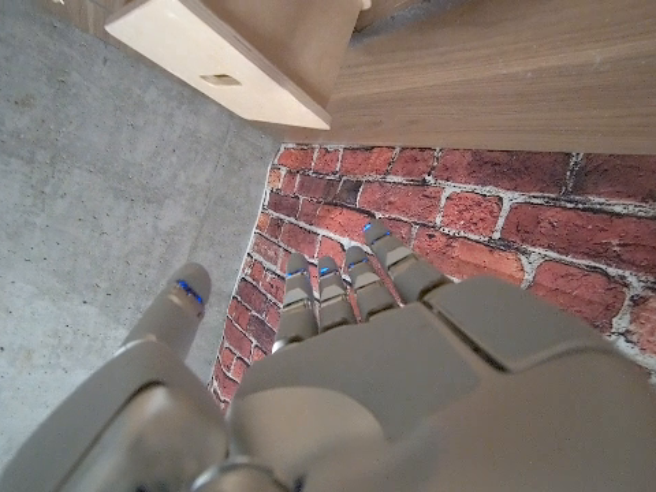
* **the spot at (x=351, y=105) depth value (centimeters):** 51.4
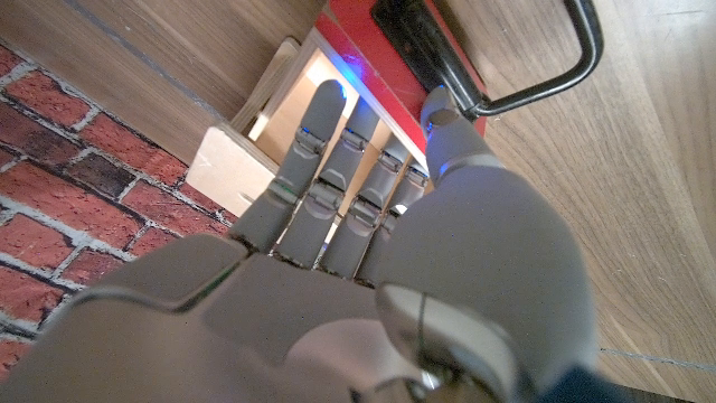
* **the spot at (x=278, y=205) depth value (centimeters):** 10.7
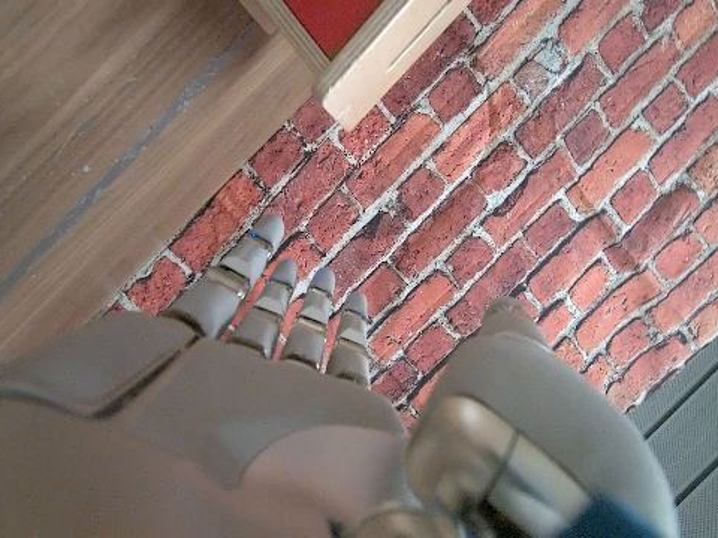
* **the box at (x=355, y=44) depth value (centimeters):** 16.1
